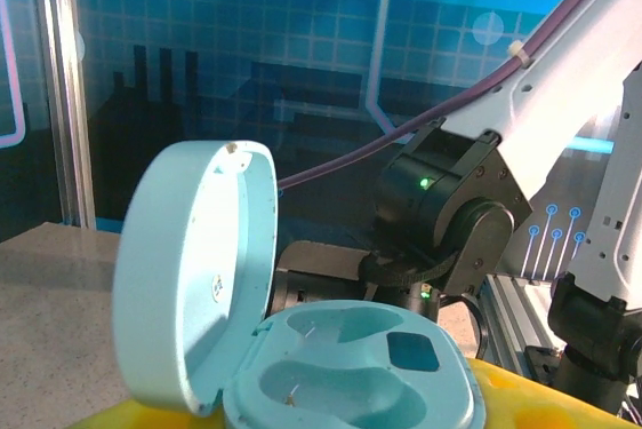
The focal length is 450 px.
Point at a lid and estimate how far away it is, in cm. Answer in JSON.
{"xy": [176, 339], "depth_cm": 5.2}
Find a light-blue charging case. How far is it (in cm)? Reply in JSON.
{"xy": [351, 399], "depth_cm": 6.9}
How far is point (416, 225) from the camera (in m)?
0.247
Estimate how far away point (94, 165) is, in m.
0.782
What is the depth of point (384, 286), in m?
0.236
